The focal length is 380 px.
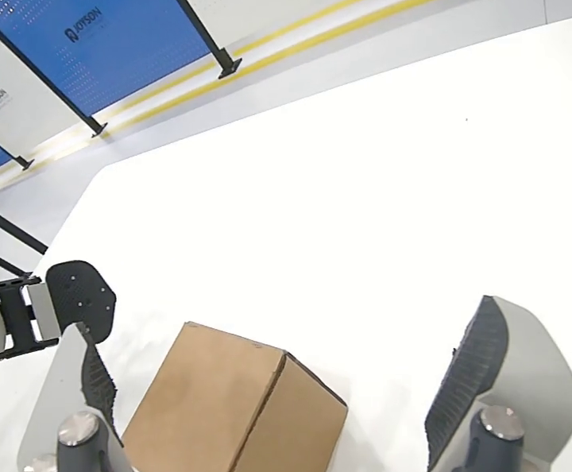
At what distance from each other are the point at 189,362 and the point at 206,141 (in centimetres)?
40.5

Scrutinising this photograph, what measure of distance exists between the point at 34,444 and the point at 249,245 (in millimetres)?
299

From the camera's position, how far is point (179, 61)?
1995 millimetres

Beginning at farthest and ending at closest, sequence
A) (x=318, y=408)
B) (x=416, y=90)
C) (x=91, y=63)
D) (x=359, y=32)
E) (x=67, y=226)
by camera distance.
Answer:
(x=91, y=63) → (x=359, y=32) → (x=67, y=226) → (x=416, y=90) → (x=318, y=408)

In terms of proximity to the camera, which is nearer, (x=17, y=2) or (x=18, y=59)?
(x=17, y=2)

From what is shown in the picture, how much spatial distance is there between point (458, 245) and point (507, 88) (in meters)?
0.16

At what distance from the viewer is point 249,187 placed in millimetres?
437

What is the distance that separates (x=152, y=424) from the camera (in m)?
0.20

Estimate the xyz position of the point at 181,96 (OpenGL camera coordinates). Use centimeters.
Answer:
(-52.3, 67.7, -201.5)

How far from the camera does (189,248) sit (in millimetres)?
428

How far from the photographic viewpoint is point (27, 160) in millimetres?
2867

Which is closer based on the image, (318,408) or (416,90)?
(318,408)

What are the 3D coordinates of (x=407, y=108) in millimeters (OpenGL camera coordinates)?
(115, 119, -377)

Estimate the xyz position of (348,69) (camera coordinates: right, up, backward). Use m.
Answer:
(0.222, 0.584, -1.437)

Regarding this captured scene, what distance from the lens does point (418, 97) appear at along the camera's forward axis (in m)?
0.38

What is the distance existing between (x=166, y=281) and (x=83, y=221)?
29.8 cm

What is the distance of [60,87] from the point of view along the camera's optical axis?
7.506 feet

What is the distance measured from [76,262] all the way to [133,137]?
203.1 cm

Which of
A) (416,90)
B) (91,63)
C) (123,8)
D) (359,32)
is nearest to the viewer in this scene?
(416,90)

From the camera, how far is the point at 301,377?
190mm

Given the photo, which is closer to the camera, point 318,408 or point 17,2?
point 318,408

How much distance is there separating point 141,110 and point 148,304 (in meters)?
2.04

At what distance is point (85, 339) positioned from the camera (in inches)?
4.26
